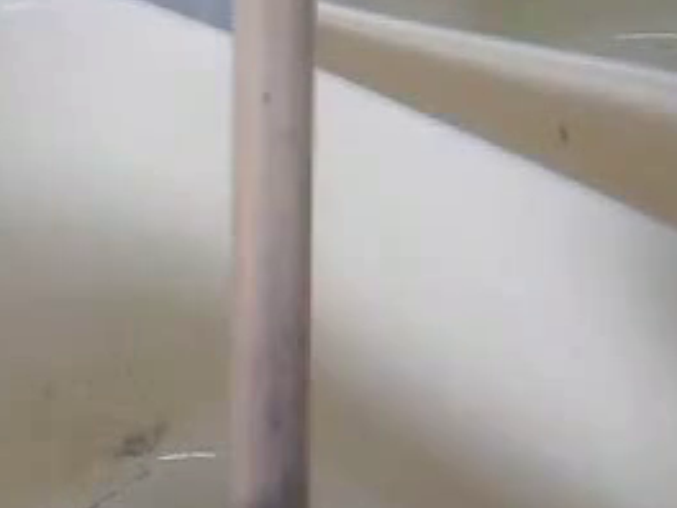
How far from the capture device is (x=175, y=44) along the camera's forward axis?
23.8cm

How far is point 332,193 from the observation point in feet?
0.74

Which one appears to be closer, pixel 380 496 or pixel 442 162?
pixel 442 162

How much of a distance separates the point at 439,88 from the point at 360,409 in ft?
0.25

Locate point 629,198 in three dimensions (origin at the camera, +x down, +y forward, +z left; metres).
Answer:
(-0.009, 0.218, -0.049)

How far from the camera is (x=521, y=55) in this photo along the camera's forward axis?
0.689 ft

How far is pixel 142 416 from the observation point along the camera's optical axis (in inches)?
13.07

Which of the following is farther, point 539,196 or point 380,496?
point 380,496

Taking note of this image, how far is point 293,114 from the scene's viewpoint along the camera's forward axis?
10.4cm

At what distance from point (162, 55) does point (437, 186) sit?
64 millimetres

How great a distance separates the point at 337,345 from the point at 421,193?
0.05 m

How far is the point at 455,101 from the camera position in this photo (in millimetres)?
221

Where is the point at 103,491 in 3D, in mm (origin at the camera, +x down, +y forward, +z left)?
(65, 340, 64)

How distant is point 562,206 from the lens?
19.7cm

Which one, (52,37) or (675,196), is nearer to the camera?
(675,196)

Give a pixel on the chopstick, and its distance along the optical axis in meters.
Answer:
(273, 132), 0.103 meters

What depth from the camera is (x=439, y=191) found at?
21.2 cm

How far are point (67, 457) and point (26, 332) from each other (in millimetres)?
46
